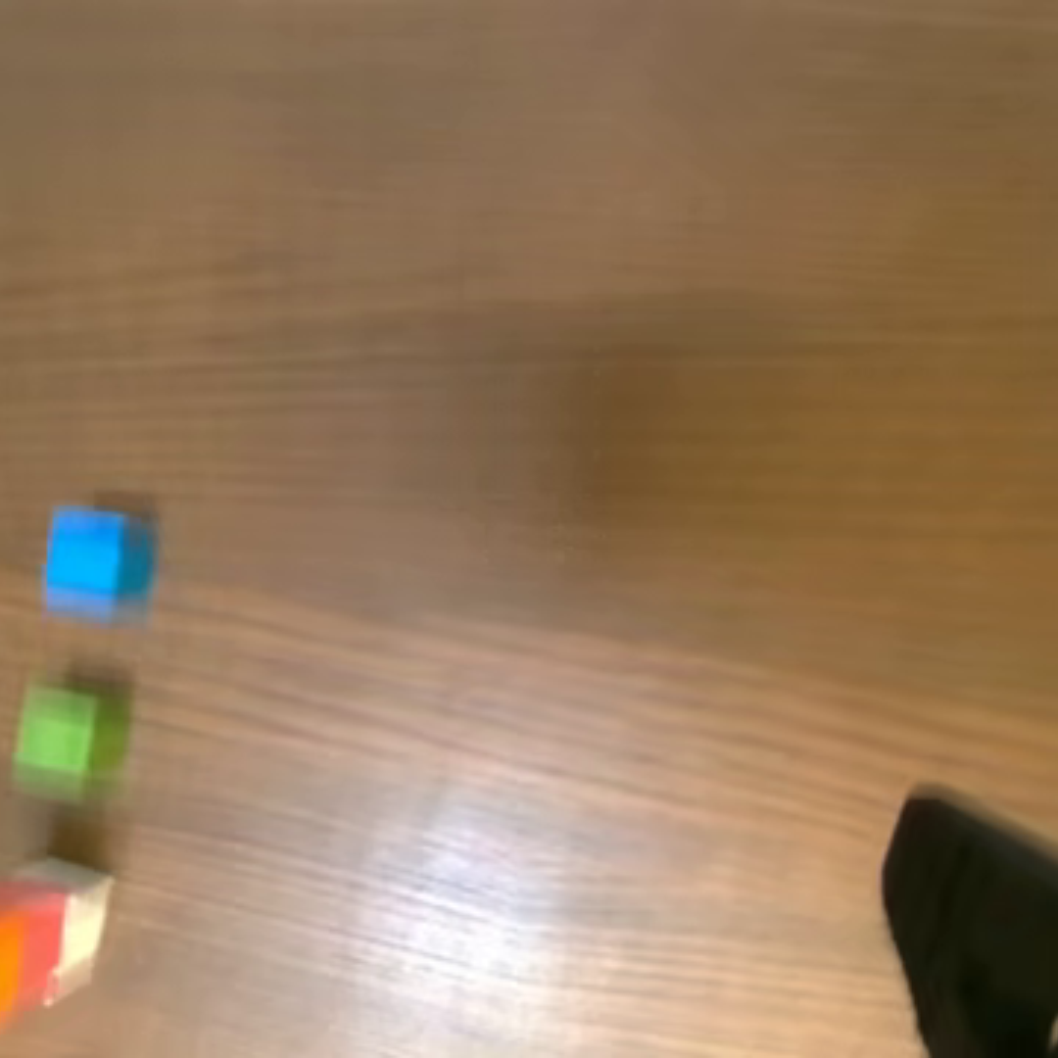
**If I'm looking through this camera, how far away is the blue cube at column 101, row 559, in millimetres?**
332

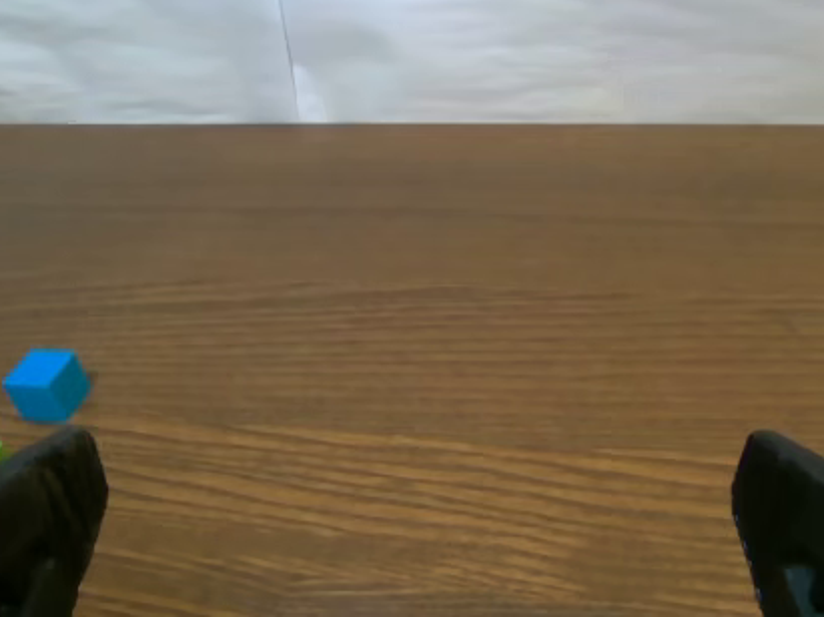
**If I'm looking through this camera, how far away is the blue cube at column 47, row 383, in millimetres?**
331

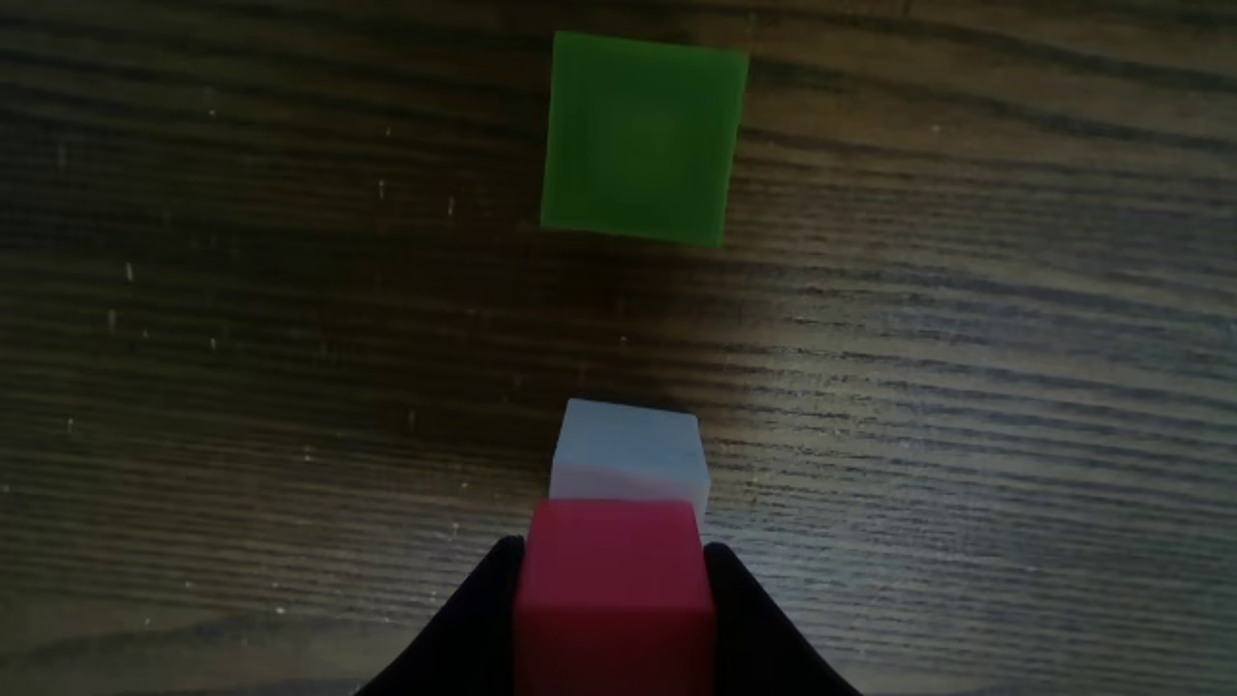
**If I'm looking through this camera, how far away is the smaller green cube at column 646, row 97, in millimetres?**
83

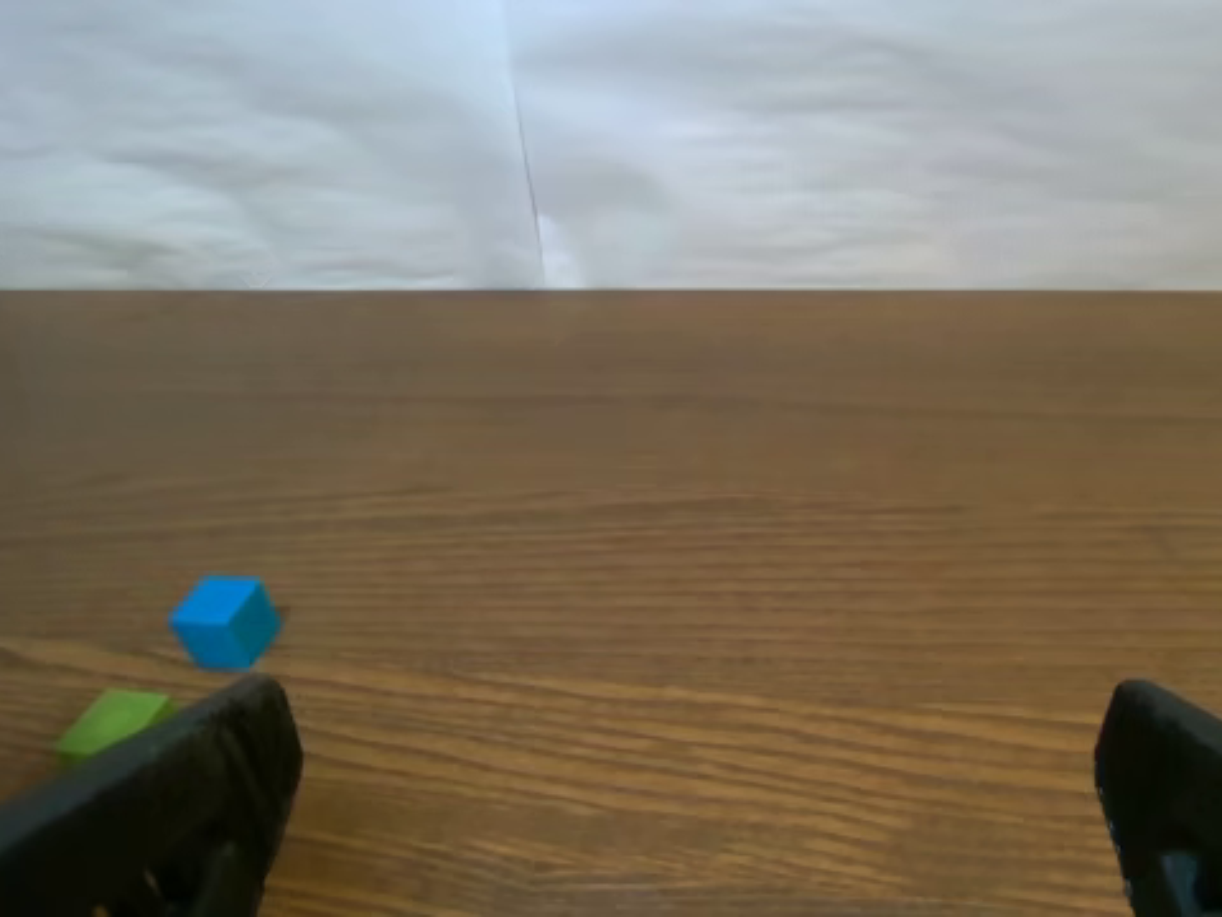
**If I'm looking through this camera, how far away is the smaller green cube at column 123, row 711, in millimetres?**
288

